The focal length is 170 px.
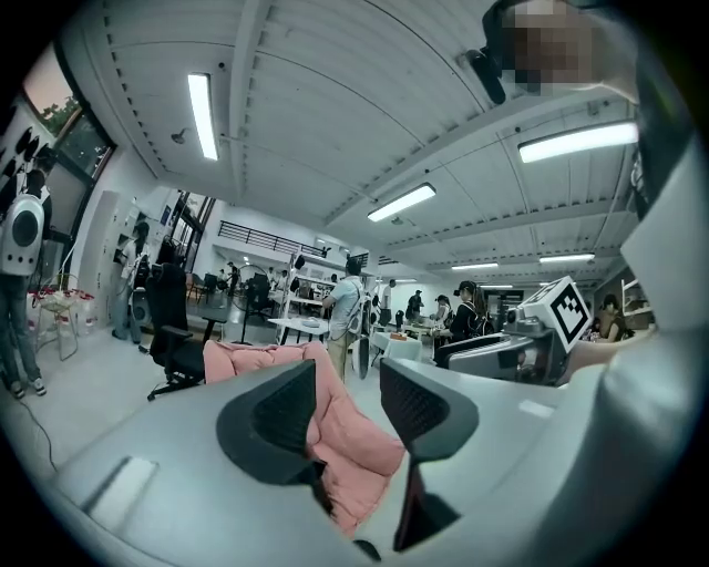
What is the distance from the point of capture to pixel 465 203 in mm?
2221

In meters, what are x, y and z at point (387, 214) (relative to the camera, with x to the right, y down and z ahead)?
(0.585, -1.004, 2.461)

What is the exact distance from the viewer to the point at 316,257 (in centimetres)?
308.7

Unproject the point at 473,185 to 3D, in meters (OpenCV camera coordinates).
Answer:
(1.718, -1.297, 1.824)

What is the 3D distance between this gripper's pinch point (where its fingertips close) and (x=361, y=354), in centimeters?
166.2

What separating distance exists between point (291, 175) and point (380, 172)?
1400 mm

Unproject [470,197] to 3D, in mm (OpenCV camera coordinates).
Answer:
(1837, -1240, 2074)

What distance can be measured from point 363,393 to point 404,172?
2.926m

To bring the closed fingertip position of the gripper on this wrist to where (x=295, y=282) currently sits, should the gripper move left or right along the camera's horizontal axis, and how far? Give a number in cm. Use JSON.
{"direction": "left", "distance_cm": 95.8}

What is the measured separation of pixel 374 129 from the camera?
4.649 ft

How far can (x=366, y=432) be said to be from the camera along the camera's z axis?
55.7 cm

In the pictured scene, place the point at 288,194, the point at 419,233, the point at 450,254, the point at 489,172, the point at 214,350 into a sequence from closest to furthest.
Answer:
1. the point at 214,350
2. the point at 489,172
3. the point at 288,194
4. the point at 419,233
5. the point at 450,254

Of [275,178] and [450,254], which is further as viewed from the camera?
[450,254]

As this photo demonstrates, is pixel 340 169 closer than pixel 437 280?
Yes

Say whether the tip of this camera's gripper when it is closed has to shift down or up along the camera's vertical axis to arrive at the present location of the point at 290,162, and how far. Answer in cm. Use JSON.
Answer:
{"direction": "up", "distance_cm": 175.5}

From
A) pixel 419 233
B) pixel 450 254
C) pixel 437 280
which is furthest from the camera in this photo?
pixel 437 280

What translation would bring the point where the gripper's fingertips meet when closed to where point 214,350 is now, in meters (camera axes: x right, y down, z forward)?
(-0.547, 0.233, 0.422)

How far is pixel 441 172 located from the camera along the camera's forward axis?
1.789 m

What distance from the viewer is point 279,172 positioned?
230.3cm

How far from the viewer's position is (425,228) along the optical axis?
3345mm

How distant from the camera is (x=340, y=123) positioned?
140.4 cm

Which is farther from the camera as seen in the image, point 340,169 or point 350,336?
point 340,169

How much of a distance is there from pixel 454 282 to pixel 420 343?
325.5 centimetres

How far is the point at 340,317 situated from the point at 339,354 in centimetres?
41.1

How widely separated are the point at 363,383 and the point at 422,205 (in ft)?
9.912

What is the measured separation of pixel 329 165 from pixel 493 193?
7.903 feet

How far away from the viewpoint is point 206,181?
243.9cm
